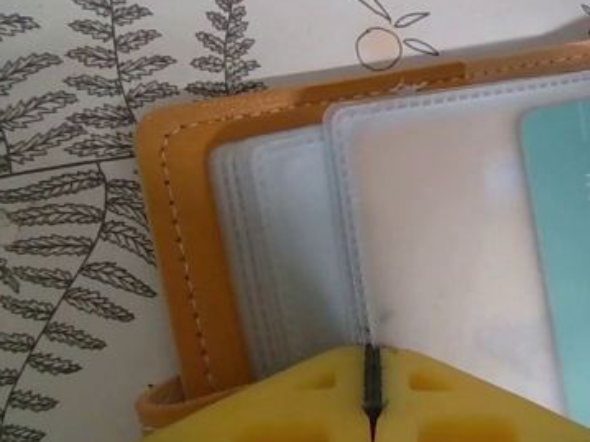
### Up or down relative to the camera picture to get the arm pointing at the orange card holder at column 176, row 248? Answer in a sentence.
It's up.

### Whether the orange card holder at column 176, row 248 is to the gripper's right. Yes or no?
No.

